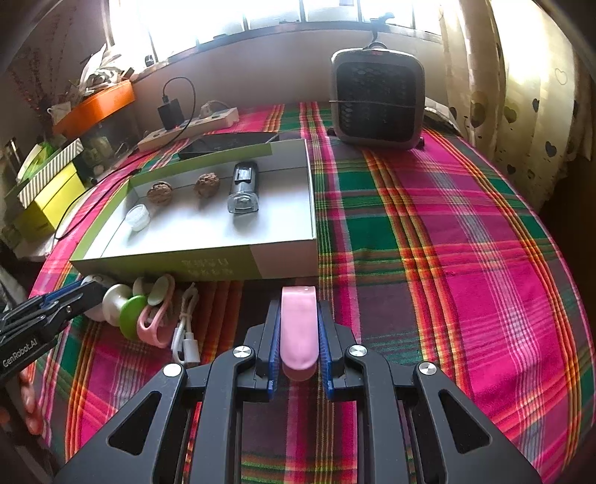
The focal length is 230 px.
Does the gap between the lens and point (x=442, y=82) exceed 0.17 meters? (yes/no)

Yes

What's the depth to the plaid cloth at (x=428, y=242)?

0.158 meters

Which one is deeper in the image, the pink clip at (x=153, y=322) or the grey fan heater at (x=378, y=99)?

The grey fan heater

